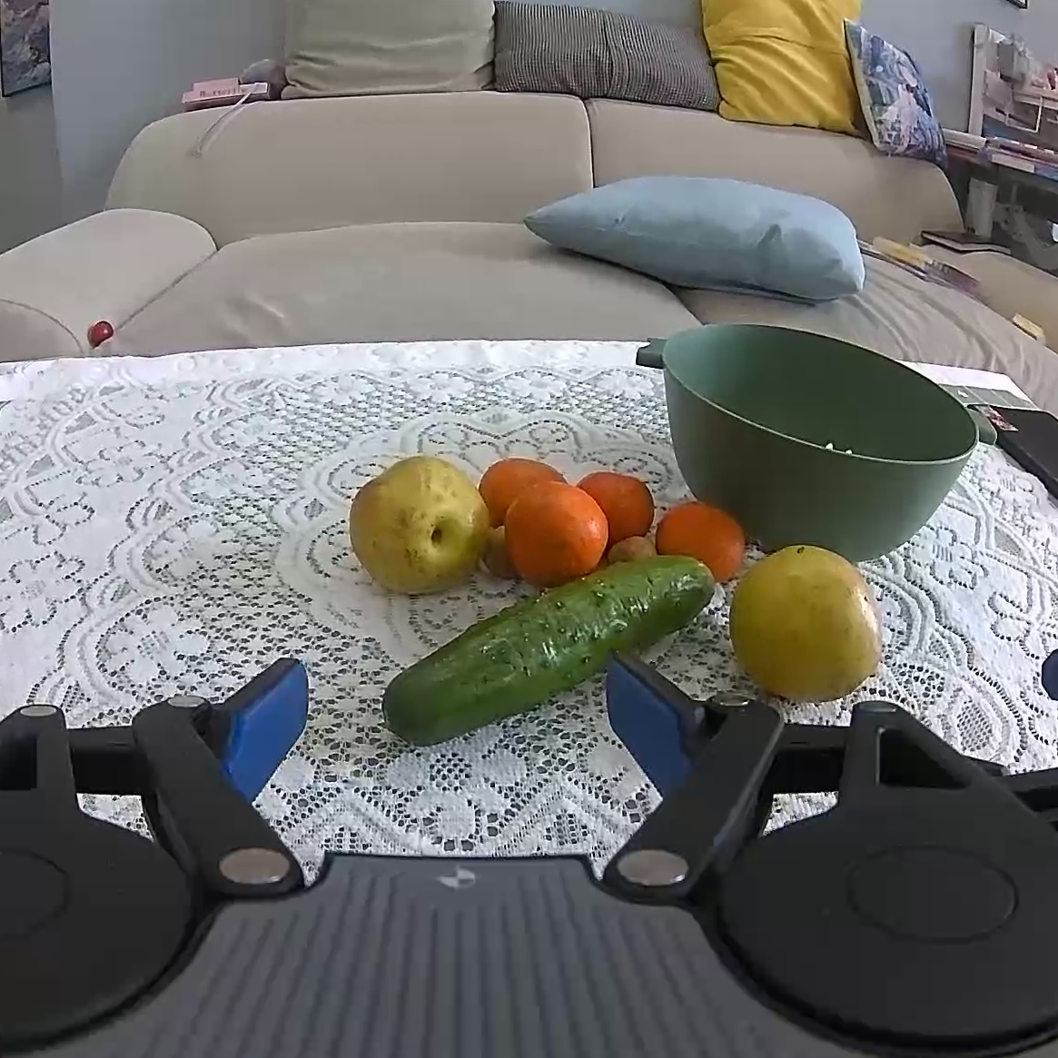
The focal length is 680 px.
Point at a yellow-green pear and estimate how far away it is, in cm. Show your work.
Position in the image: (419, 525)
Endpoints: (356, 557), (481, 499)
Span in the image = √((481 − 356)² + (557 − 499)²) = 138 px
Real span ≈ 6.1 cm
Distance = focal length × real span / span in the image = 680 × 6.1 / 138 = 30.1 cm
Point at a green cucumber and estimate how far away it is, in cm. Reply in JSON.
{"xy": [548, 647], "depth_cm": 24.7}
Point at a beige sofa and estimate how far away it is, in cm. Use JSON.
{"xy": [362, 202], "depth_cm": 121.2}
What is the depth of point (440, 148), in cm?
119.1
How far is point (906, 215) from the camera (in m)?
1.235
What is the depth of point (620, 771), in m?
0.237
